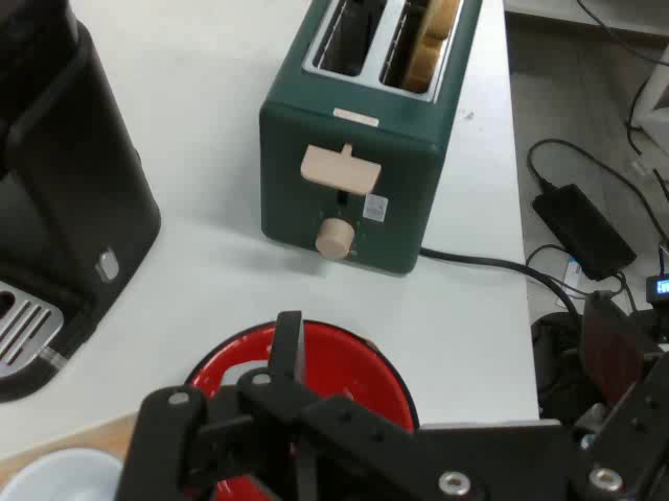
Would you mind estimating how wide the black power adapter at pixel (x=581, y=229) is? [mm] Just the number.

108

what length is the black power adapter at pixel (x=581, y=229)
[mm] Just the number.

229

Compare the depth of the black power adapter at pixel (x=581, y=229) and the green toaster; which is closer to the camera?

green toaster

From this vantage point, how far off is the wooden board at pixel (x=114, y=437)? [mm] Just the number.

439

